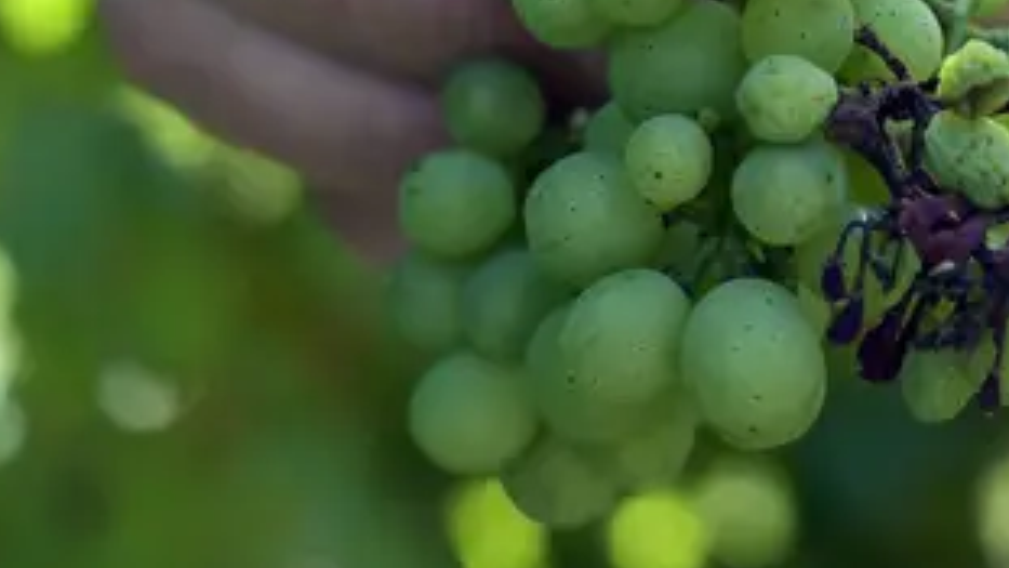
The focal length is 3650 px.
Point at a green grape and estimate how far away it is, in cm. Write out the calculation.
Location: (754, 365)
Edge pixels: (728, 284), (777, 446)
Span in the image = √((777 - 728)² + (446 - 284)²) = 169 px
Real span ≈ 1.4 cm
Depth = focal length · real span / span in the image = 3650 · 1.4 / 169 = 30.2 cm
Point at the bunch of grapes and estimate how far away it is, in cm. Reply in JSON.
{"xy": [754, 111], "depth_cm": 29.9}
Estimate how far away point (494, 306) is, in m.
0.325
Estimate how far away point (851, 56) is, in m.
0.308
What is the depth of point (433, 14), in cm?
35.4
